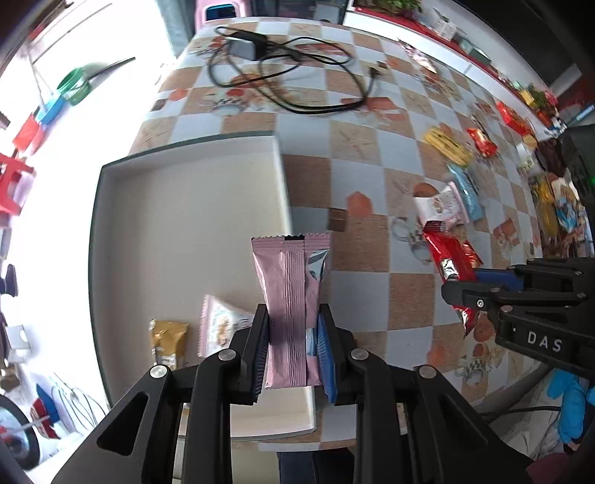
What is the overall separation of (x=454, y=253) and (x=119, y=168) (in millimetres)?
319

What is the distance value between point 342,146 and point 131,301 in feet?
0.930

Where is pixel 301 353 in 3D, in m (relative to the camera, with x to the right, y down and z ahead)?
(0.004, 0.049, 0.106)

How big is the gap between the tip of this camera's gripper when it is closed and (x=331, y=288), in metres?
0.090

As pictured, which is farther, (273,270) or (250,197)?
(250,197)

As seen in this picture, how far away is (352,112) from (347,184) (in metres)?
0.114

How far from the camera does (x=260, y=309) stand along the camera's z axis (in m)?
0.108

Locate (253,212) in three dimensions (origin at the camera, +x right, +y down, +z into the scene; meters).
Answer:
(-0.038, -0.040, 0.215)

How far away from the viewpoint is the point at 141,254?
0.194m

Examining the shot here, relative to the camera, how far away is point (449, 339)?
0.216m

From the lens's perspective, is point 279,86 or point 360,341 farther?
point 279,86

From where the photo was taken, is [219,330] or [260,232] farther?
[260,232]

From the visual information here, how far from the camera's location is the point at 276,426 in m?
0.164

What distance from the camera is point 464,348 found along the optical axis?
216 millimetres

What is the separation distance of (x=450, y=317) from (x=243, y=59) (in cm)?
46.7

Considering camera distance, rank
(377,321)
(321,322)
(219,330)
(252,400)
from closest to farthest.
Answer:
(252,400) → (321,322) → (219,330) → (377,321)

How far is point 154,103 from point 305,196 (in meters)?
0.262

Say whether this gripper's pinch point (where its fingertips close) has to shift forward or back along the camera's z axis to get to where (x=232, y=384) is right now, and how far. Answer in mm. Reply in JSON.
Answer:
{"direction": "back", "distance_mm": 64}

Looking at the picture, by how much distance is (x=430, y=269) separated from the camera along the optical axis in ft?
0.745

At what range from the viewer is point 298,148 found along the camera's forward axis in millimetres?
234

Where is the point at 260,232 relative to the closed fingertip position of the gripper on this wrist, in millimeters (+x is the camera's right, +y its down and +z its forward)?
(-30, -55, 81)

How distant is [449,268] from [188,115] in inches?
12.51

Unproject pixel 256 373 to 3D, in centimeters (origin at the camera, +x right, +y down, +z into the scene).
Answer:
(-1.3, 4.2, 7.2)

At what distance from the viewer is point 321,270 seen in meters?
0.109

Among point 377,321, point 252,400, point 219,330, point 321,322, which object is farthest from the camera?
point 377,321

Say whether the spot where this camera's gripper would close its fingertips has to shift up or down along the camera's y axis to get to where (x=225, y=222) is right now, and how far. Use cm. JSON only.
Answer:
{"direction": "up", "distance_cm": 6.4}

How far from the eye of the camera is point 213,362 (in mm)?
70
